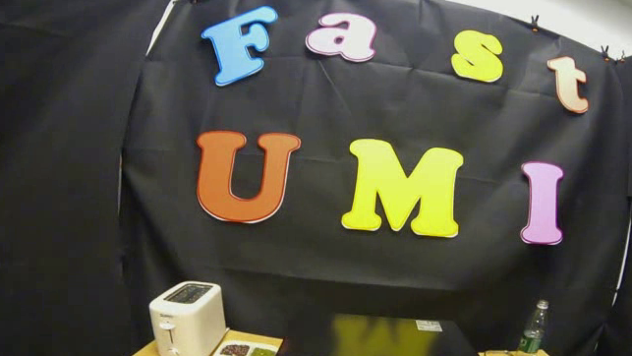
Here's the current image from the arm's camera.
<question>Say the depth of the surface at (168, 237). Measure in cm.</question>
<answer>~81 centimetres</answer>
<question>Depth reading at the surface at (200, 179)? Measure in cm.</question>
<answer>~86 centimetres</answer>
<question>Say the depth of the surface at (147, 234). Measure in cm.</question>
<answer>~82 centimetres</answer>
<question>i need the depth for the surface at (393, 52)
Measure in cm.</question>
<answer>~89 centimetres</answer>
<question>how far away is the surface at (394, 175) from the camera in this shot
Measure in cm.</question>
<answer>~82 centimetres</answer>
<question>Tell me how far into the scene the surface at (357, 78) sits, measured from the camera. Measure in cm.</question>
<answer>~88 centimetres</answer>
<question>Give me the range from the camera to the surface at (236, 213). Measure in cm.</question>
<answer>~83 centimetres</answer>
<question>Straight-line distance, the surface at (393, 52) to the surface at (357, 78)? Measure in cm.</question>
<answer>~16 centimetres</answer>
